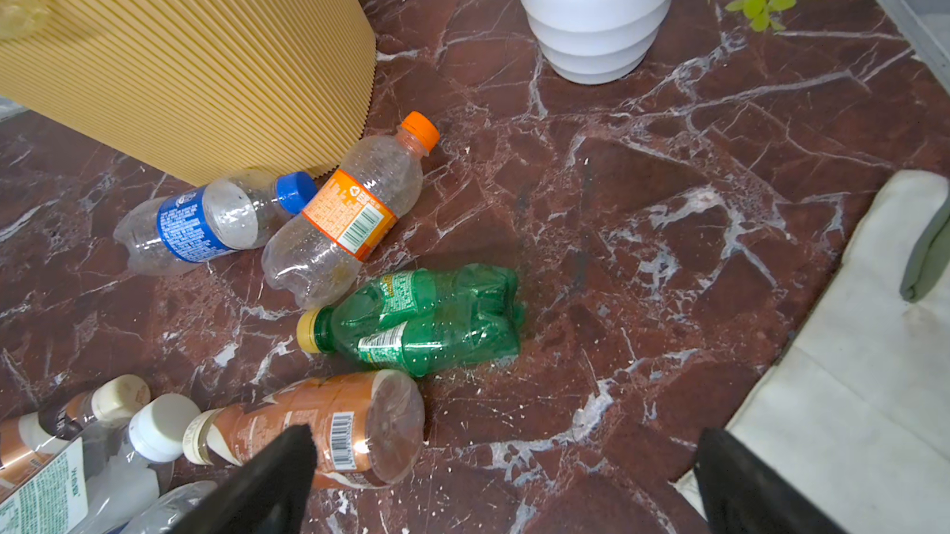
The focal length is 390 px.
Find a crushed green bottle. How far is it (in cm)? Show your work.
Position in the image: (423, 321)
Edge pixels: (402, 272), (419, 376)
Span in the image = √((419 − 402)² + (376 − 272)²) = 105 px
Actual span ≈ 6.6 cm
Depth = focal length × actual span ÷ span in the image = 390 × 6.6 ÷ 105 = 24.5 cm
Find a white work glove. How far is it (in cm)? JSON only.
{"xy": [907, 412], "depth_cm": 20.0}
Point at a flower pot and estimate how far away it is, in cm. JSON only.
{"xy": [596, 9], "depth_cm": 25.0}
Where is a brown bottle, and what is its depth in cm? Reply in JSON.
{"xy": [362, 412], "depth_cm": 20.7}
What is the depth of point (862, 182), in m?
0.257
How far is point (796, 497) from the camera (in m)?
0.069
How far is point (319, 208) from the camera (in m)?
0.273
